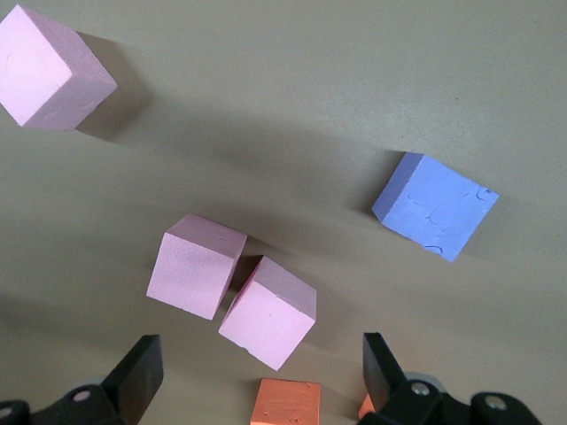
Prompt: Between the claim that the pink foam cube seen at (199,250) is further left than the purple block seen at (430,204) and the claim that the purple block seen at (430,204) is further left than the pink foam cube seen at (199,250), which is mistaken, the first claim or the second claim? Answer in JSON.
Response: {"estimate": "the second claim"}

Prompt: If this photo were printed on thin paper and held up to a light, would the purple block seen at (430,204) look to the left or right of the pink foam cube seen at (199,250) when seen from the front? Answer in JSON.
Response: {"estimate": "right"}

Prompt: Suppose the image is mirrored top-to-bottom; is the pink block seen at (272,313) then positioned higher in it than the purple block seen at (430,204)? Answer in JSON.
Response: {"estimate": "yes"}

